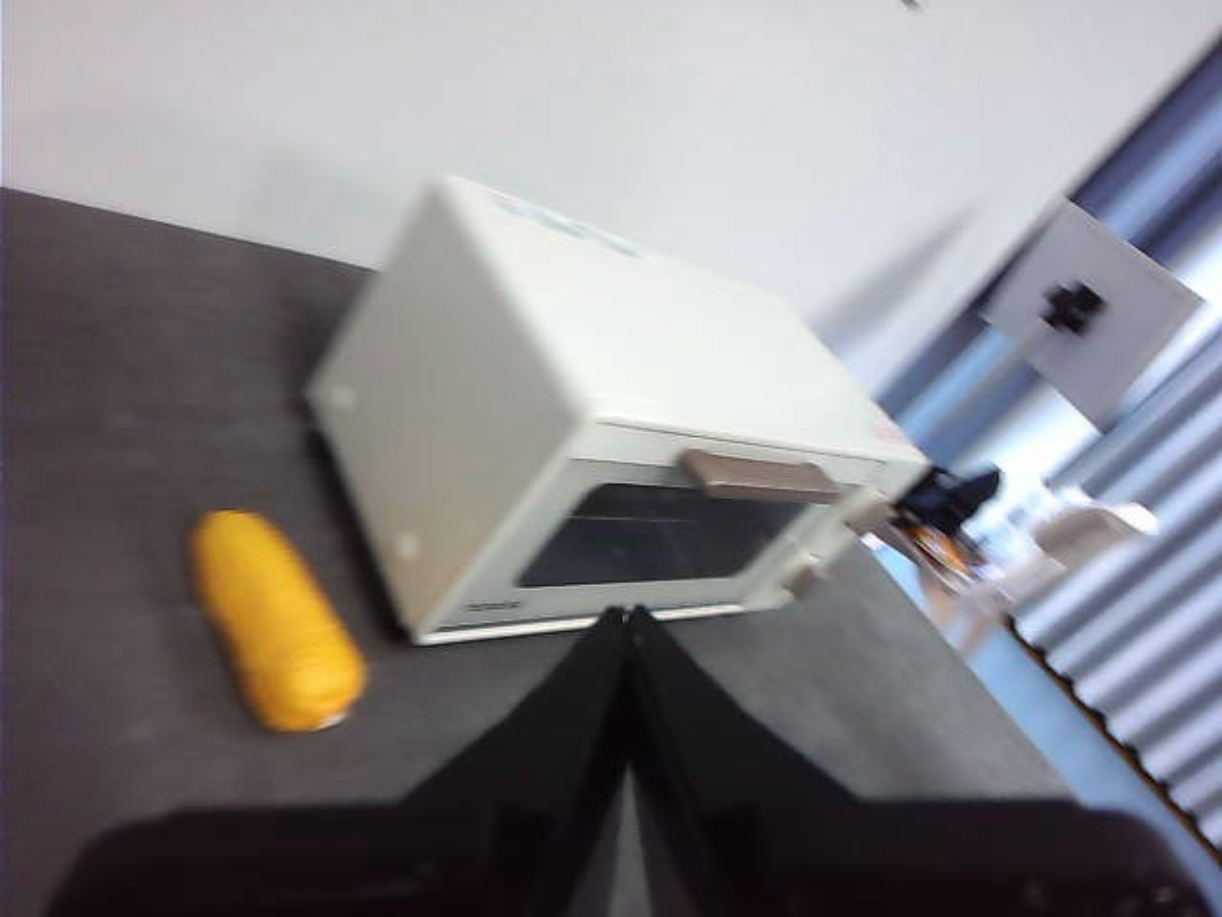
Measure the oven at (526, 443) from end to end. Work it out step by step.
True size ≈ 40.7 cm
Edges: (321, 366), (832, 559)
Apparent size = √((832 − 321)² + (559 − 366)²) = 546 px
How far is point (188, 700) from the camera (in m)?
0.408
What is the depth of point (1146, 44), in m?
1.171
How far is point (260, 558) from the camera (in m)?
0.446
